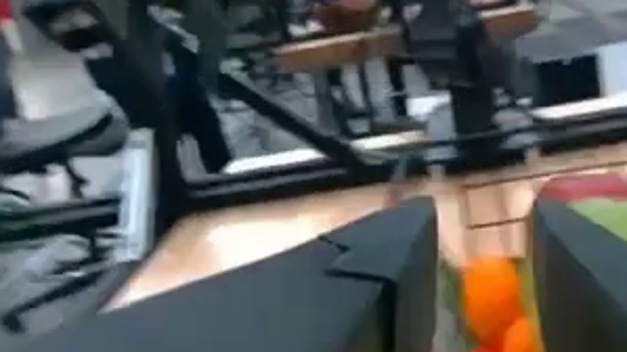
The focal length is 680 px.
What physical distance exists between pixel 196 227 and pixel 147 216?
0.05 meters

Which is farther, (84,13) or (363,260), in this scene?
(84,13)

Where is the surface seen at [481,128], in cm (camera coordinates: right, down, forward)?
(19.6, -5.5, 77.9)

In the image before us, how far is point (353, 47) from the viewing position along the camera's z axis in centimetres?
197.0

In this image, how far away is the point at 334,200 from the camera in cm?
76.1

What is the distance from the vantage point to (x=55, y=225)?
846mm

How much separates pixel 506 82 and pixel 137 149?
42.5cm

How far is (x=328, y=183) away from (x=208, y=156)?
0.16 meters

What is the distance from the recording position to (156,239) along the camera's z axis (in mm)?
770

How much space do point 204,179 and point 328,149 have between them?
0.15 m

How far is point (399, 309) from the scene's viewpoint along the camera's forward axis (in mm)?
70

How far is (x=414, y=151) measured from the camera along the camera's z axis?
79.1 centimetres

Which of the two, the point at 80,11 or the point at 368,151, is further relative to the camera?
the point at 368,151

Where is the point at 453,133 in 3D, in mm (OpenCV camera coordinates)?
(166, -50, 791)

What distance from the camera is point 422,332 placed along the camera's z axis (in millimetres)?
65

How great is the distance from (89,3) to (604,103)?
59.6 centimetres

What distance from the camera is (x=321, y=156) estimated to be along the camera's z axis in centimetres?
84.9

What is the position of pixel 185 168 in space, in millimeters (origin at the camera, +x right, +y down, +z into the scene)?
(-141, -10, 809)

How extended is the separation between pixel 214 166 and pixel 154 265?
0.18 metres

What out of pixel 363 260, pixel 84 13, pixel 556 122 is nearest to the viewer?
pixel 363 260

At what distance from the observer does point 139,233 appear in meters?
0.74

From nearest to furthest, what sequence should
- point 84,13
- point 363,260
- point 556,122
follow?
point 363,260 < point 84,13 < point 556,122
